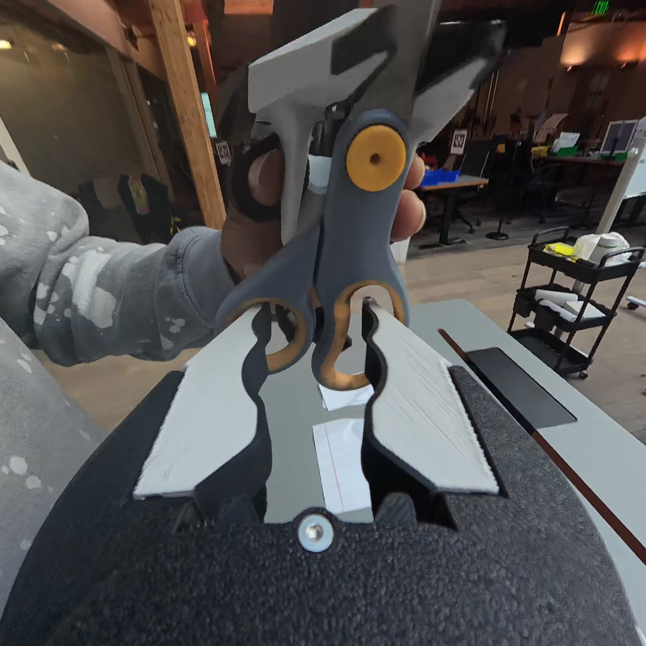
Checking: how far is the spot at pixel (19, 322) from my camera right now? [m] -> Maybe 0.258 m.
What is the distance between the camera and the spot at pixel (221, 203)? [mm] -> 2632 mm, roughly.
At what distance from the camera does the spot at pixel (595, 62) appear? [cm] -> The depth is 502.8 cm.
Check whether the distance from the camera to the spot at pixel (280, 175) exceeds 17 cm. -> no
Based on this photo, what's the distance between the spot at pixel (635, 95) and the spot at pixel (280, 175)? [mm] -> Estimated: 7358 mm.
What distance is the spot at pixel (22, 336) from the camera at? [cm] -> About 26.9 cm from the camera.
